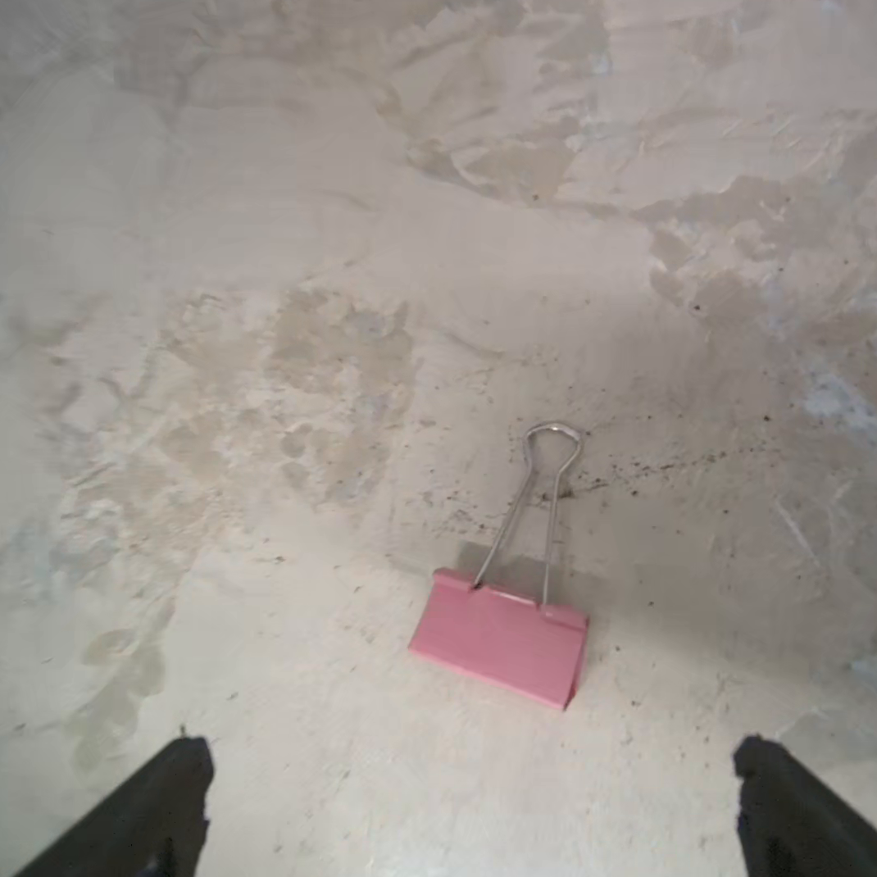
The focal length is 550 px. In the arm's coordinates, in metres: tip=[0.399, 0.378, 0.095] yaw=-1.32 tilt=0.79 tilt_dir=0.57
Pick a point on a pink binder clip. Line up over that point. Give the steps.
Pink binder clip: pixel (502, 647)
Going straight down, the gripper lands at: (556, 711)
Gap right in the picture ≈ -0.016 m
Gap up in the picture ≈ 0.019 m
Picture right, in the arm's axes = (cos(yaw), sin(yaw)) = (cos(-1.32), sin(-1.32)) = (0.248, -0.969)
Picture up, in the arm's axes = (-sin(yaw), cos(yaw)) = (0.969, 0.248)
Move = gap right × picture right + gap up × picture up = -0.016 × (0.248, -0.969) + 0.019 × (0.969, 0.248) = (0.014, 0.020) m
Target = tip + move = (0.399, 0.378) + (0.014, 0.020) = (0.413, 0.398) m
Length of the move = √(0.014² + 0.020²) = 0.024 m
Lined up before the move (within 0.02 m)? 0.024 ≥ 0.02, so no
